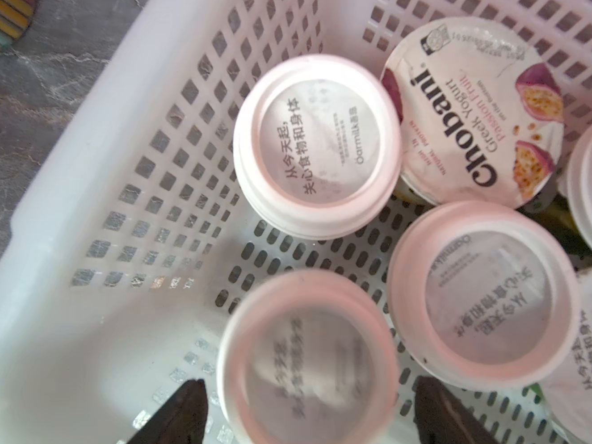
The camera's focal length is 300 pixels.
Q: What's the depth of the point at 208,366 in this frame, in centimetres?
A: Estimated at 15.9 centimetres.
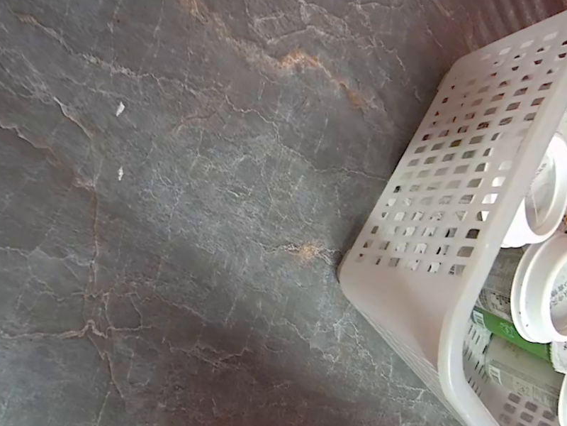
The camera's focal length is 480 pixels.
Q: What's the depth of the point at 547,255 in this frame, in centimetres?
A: Estimated at 36.3 centimetres.
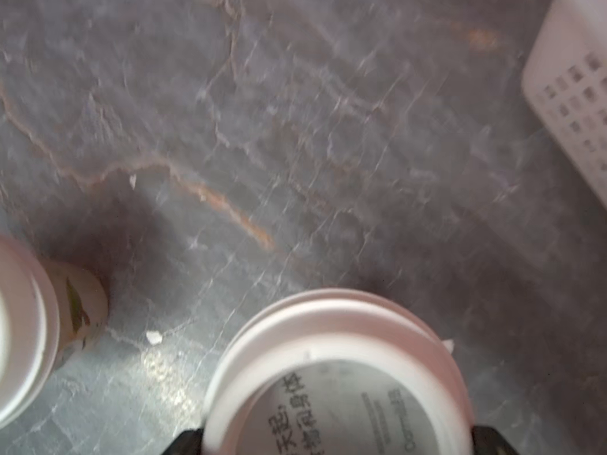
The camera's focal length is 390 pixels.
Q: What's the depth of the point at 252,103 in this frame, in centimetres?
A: Estimated at 22.5 centimetres.
